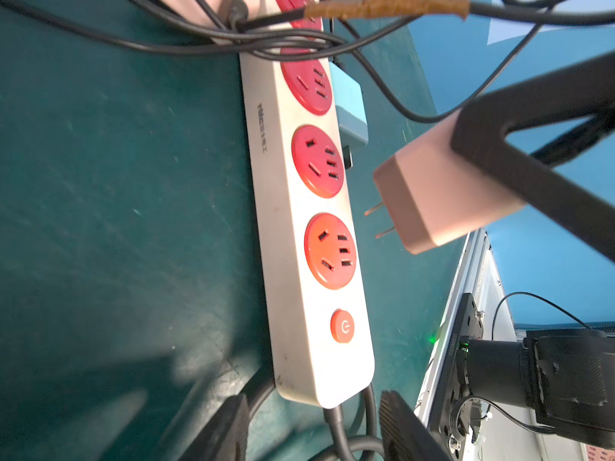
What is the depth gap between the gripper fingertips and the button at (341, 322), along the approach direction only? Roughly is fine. around 3 cm
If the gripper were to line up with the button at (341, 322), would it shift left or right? right
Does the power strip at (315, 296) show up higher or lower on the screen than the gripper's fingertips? higher
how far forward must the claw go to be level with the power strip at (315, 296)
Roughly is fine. around 3 cm
